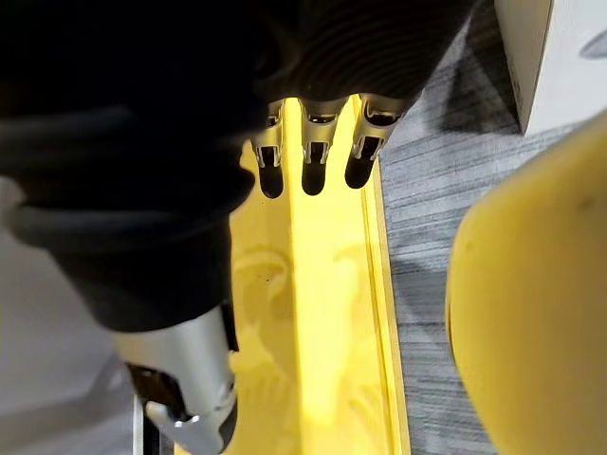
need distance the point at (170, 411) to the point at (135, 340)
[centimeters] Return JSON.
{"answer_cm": 2.5}
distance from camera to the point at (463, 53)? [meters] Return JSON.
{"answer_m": 0.522}
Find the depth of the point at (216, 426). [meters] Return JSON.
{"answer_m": 0.083}
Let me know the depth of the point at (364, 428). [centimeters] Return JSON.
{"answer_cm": 38.9}
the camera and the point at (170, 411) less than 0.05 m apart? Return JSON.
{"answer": false}
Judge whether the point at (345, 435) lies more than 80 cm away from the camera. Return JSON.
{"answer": false}
